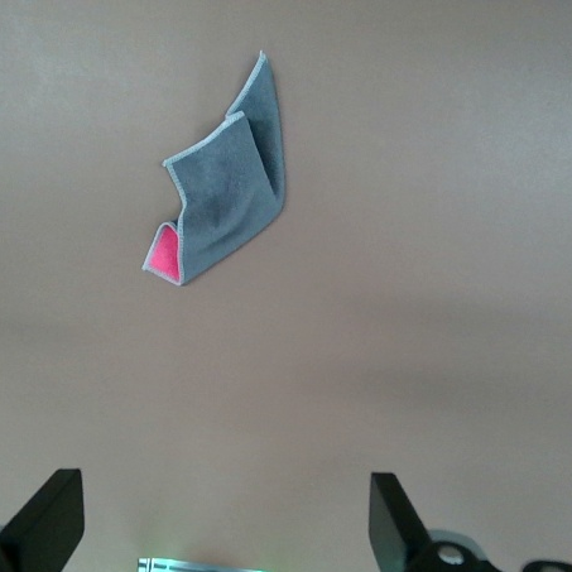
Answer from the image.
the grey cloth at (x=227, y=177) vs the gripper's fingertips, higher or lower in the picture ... higher
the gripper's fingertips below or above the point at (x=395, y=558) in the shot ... above
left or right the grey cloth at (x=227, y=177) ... left
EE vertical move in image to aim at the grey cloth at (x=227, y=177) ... up
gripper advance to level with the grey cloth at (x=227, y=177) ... 0.396 m
